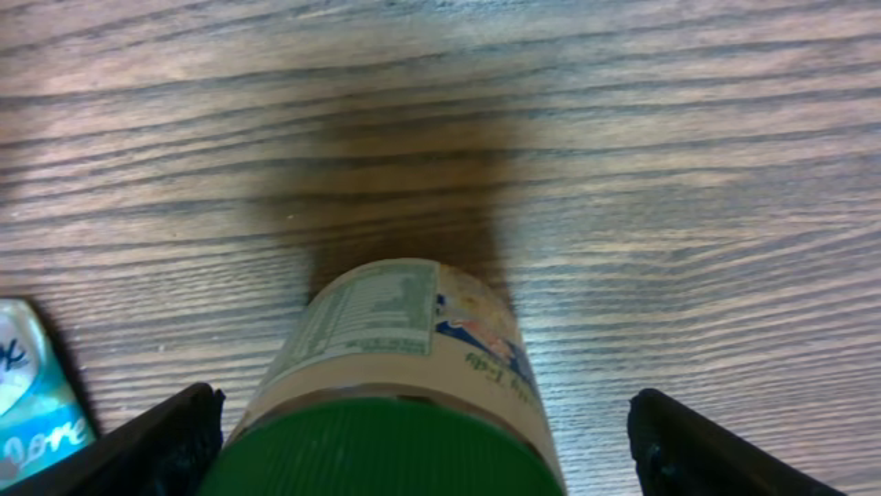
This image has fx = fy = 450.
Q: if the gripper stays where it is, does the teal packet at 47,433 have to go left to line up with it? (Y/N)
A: N.
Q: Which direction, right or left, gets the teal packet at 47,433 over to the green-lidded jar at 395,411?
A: Right.
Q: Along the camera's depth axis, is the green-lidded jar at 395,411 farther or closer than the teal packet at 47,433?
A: Closer.
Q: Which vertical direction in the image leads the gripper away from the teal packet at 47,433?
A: Up.
